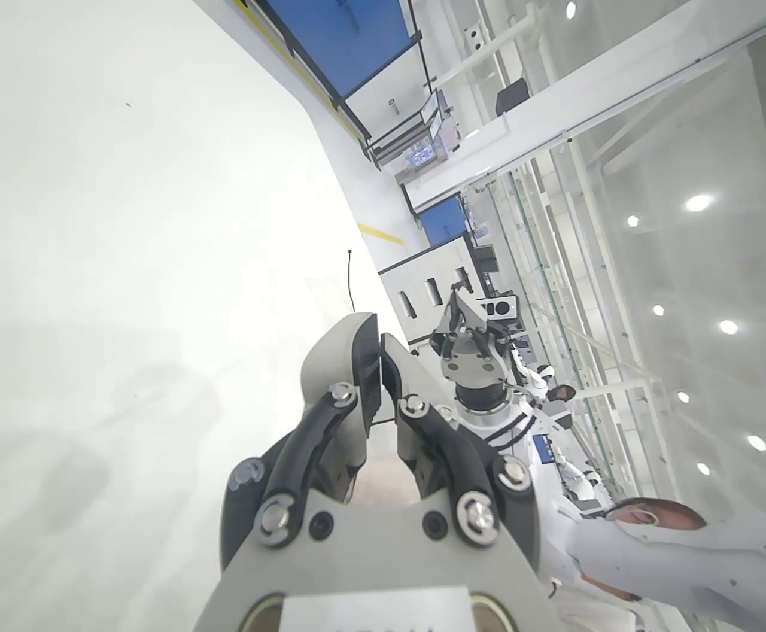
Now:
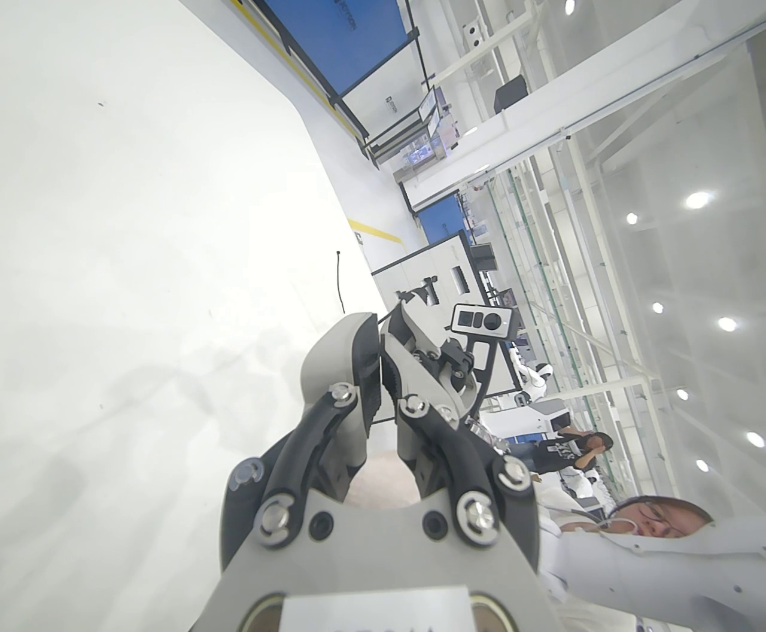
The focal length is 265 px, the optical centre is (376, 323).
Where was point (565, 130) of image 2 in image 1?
[566, 132]
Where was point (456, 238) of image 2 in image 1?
[460, 239]
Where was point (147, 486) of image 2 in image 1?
[160, 485]
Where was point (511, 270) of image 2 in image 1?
[512, 272]
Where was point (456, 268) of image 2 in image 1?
[460, 269]
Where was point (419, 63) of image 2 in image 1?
[421, 65]
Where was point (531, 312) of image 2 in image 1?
[532, 314]
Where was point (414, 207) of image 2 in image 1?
[415, 209]
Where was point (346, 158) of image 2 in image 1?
[348, 160]
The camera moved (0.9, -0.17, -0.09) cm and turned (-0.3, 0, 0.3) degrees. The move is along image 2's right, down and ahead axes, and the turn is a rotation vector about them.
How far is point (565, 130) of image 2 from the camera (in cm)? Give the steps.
In image 1: (566, 132)
Lens distortion: small
With the camera's turn undone = (566, 132) rotated by (0.3, 0, -0.3) degrees = (566, 129)
Disparity in x = 566 - 565 = 1 px, too small to triangulate
Depth ~ 238.7 cm
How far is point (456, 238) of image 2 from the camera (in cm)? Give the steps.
In image 1: (460, 239)
Lens distortion: small
With the camera's turn undone = (460, 239) rotated by (0.3, 0, -0.3) degrees = (460, 237)
Disparity in x = 460 - 456 = 4 px, too small to triangulate
Depth ~ 94.0 cm
